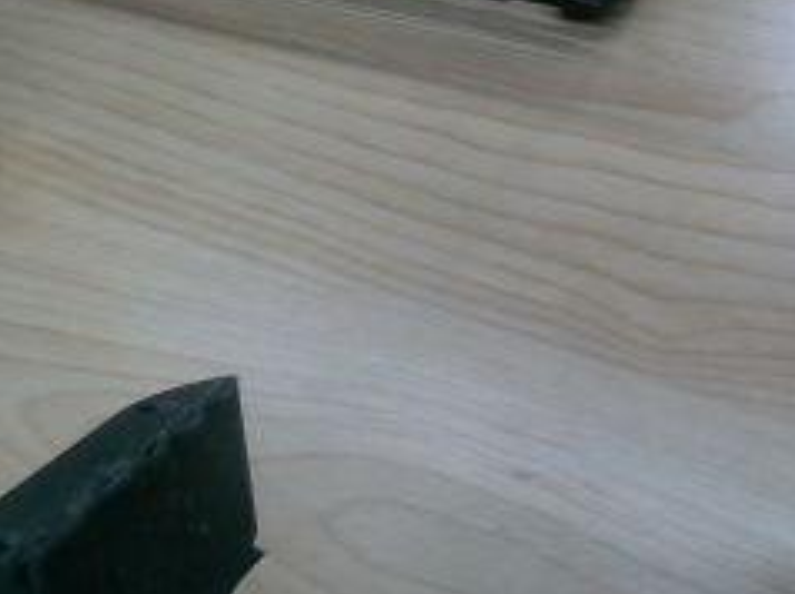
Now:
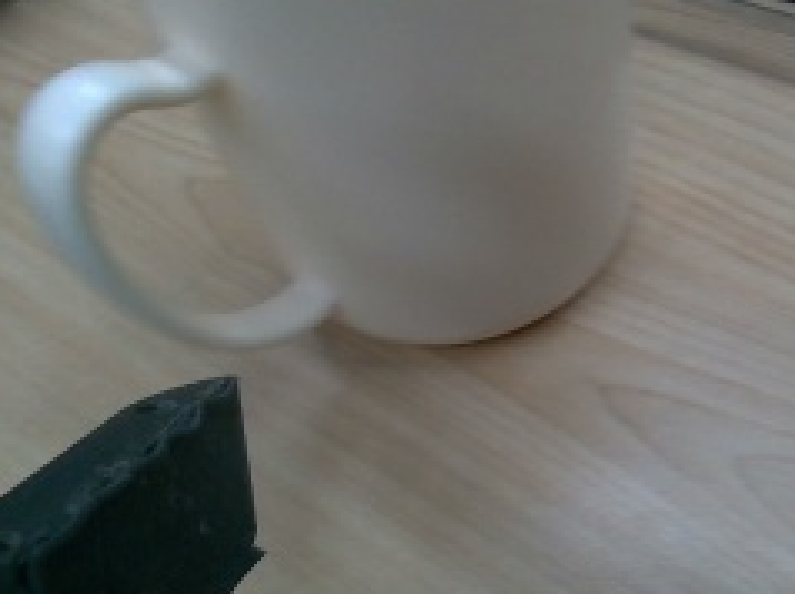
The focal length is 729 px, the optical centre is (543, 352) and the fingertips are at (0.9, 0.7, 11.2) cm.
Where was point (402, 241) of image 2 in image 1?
out of view
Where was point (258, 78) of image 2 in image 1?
out of view
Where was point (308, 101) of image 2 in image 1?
out of view
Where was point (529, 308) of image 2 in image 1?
out of view
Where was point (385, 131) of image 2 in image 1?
out of view
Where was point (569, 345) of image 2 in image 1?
out of view
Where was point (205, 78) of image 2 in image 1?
out of view
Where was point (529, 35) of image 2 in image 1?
out of view
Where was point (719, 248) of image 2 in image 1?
[66, 198]
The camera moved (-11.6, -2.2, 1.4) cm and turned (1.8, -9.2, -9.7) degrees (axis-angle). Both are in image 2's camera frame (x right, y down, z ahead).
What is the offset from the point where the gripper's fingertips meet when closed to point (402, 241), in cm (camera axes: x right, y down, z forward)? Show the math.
Match in image 1: out of view, so can't triangulate
Depth ≈ 13.0 cm
Right of the camera = (x - centre x) * depth / focal length = (402 - 543) * 13.0 / 729 = -2.5 cm
Down from the camera = (y - centre y) * depth / focal length = (241 - 352) * 13.0 / 729 = -2.0 cm
Offset = (right, down, depth) - fingertips = (-2.5, -2.0, 13.0) - (0.9, 0.7, 11.2) = (-3.4, -2.7, 1.8) cm
Would closing now pinch that exact spot? no
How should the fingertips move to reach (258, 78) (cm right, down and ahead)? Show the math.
Match in image 1: out of view, so can't triangulate
Depth ≈ 10.2 cm
Right of the camera = (x - centre x) * depth / focal length = (258 - 543) * 10.2 / 729 = -4.0 cm
Down from the camera = (y - centre y) * depth / focal length = (78 - 352) * 10.2 / 729 = -3.8 cm
Offset = (right, down, depth) - fingertips = (-4.0, -3.8, 10.2) - (0.9, 0.7, 11.2) = (-4.9, -4.5, -1.0) cm
Would closing now pinch that exact spot? no
